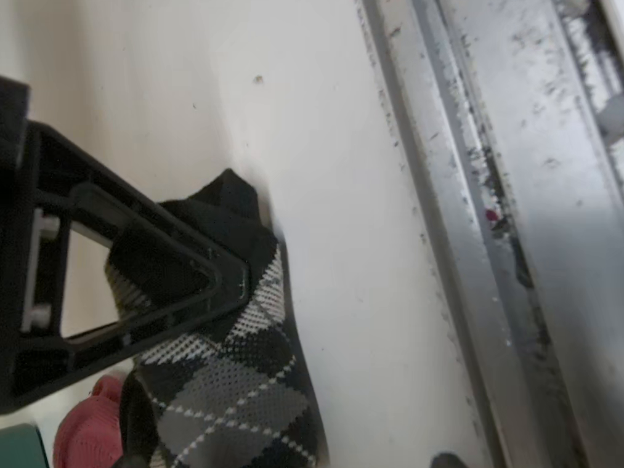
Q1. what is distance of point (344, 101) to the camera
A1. 14.0 centimetres

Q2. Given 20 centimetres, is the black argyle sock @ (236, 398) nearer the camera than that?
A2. yes

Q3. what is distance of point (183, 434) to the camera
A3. 12.7 centimetres

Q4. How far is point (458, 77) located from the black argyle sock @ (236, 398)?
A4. 11.1 centimetres

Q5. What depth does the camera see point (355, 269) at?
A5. 14.0 centimetres

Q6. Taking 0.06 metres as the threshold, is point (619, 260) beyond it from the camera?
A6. yes

